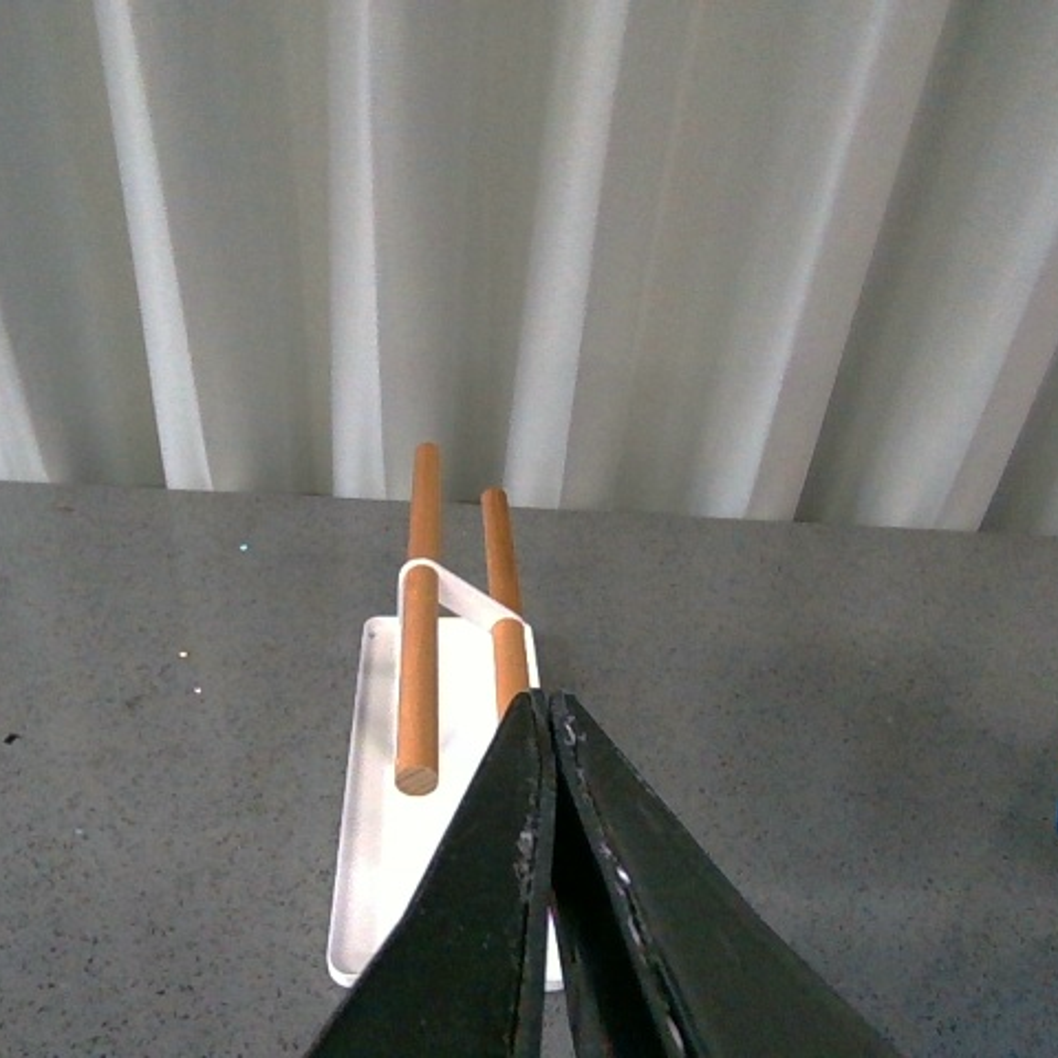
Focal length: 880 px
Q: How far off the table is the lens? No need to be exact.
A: Approx. 35 cm.
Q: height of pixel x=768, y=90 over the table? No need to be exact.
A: Approx. 32 cm.
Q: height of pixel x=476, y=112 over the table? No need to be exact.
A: Approx. 29 cm.
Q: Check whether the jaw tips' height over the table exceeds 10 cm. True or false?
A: True.
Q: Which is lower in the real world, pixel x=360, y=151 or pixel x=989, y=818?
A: Pixel x=989, y=818.
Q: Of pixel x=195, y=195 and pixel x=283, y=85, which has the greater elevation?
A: Pixel x=283, y=85.
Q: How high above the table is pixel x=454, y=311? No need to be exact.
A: Approx. 16 cm.
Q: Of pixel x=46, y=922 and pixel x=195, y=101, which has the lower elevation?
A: Pixel x=46, y=922.
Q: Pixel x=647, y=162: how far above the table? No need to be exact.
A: Approx. 27 cm.
